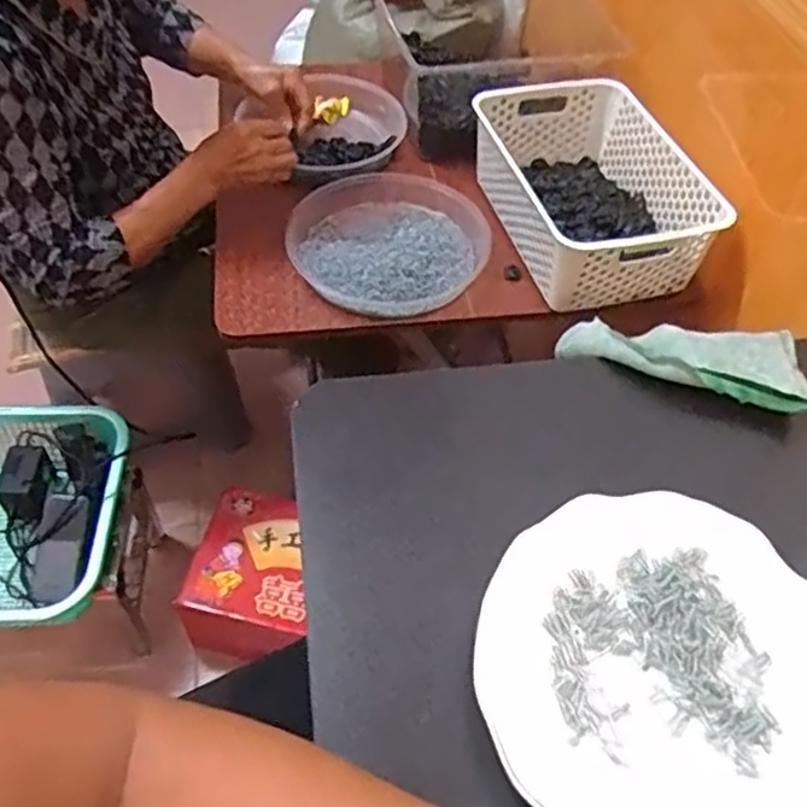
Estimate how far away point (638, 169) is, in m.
0.881
